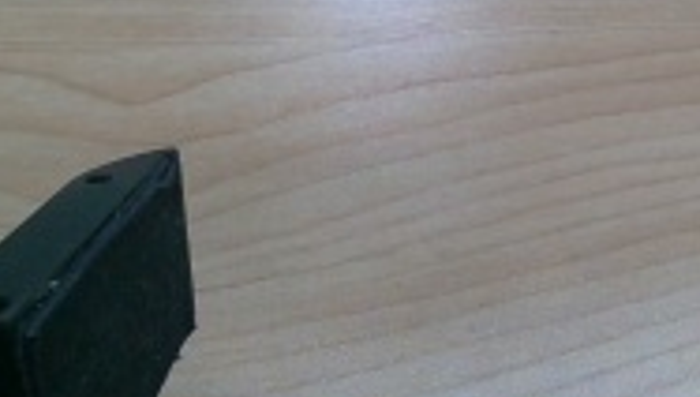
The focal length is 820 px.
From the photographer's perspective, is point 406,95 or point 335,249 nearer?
point 335,249

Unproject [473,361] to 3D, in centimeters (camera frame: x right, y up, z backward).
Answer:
(1.9, -2.5, -12.6)

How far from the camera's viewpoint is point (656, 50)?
17.7cm

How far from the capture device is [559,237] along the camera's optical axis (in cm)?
14.2

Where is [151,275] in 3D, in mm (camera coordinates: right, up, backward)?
(-21, -8, -88)

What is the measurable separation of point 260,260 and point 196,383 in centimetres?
2.3

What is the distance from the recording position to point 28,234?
3.10 inches

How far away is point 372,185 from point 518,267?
2.9 cm

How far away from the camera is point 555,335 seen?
5.13 inches

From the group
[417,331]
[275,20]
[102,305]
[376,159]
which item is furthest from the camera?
[275,20]

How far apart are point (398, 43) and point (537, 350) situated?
73 mm

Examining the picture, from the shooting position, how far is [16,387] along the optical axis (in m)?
0.066

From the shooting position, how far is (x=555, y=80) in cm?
16.8

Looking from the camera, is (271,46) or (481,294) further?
(271,46)

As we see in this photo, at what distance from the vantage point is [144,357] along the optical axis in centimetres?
8.7

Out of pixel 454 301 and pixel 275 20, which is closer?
pixel 454 301

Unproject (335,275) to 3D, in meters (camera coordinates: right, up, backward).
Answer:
(-0.002, -0.012, -0.133)

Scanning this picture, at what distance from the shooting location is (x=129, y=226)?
82 mm

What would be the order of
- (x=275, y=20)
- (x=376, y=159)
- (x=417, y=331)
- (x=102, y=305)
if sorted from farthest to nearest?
1. (x=275, y=20)
2. (x=376, y=159)
3. (x=417, y=331)
4. (x=102, y=305)

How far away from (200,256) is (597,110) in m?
0.085

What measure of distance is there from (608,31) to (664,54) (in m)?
0.014

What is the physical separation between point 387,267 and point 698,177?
0.067 m

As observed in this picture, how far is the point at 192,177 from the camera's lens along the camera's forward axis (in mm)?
142
